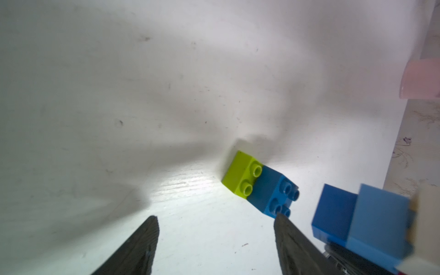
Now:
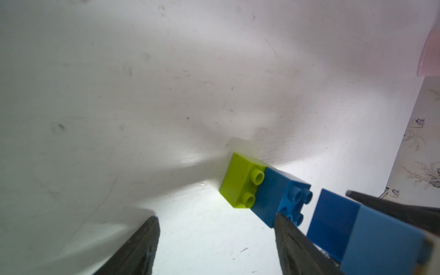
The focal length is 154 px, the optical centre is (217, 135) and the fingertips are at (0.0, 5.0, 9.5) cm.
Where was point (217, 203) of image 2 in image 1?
[224, 196]
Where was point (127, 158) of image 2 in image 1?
[160, 149]
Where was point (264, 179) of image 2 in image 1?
[262, 173]
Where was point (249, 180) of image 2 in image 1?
[249, 171]
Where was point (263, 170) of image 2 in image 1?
[261, 165]
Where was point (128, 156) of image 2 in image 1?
[161, 148]
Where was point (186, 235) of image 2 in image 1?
[198, 222]
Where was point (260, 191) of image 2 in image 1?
[257, 184]
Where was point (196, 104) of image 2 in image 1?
[212, 112]
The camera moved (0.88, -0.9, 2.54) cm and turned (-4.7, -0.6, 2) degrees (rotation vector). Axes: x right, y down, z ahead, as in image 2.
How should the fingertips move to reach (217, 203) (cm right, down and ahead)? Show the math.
In image 1: (224, 196)
Lens distortion: small
Without the rotation = (224, 196) rotated by (4.7, 0.6, -2) degrees = (227, 182)
Parallax in y = 182 − 203 = -21 px
Pixels from centre = 182 − 135 = 47 px
Depth = (focal length × move down − pixels from centre × move ahead) ÷ parallax = (154 × (-0.9) − 47 × 2.54) ÷ (-21) = (-138.6 − 119.38) ÷ (-21) = -257.98 ÷ (-21) = 12.3 cm
Right of the camera ≈ 0.0 cm
Down from the camera ≈ 5.1 cm
Offset = (right, down, depth) − fingertips = (0.0, 5.1, 12.3) − (0.0, 5.0, 9.5) = (0.0, 0.1, 2.8) cm
Would closing now pinch that exact spot? no
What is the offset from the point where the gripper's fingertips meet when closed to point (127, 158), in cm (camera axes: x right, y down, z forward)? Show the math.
In image 1: (160, 149)
Lens distortion: small
Without the rotation = (160, 149) rotated by (4.7, 0.6, -2) degrees = (162, 138)
Parallax in x = 162 − 127 = 35 px
Pixels from centre = 162 − 217 = -55 px
Depth = (focal length × move right − pixels from centre × move ahead) ÷ parallax = (154 × 0.88 − (-55) × 2.54) ÷ 35 = (135.52 − (-139.7)) ÷ 35 = 275.22 ÷ 35 = 7.9 cm
Right of the camera = (x − centre x) × depth ÷ focal length = (127 − 217) × 7.9 ÷ 154 = -4.6 cm
Down from the camera = (y − centre y) × depth ÷ focal length = (158 − 135) × 7.9 ÷ 154 = 1.2 cm
Offset = (right, down, depth) − fingertips = (-4.6, 1.2, 7.9) − (0.0, 5.0, 9.5) = (-4.6, -3.8, -1.6) cm
Would closing now pinch that exact spot? no
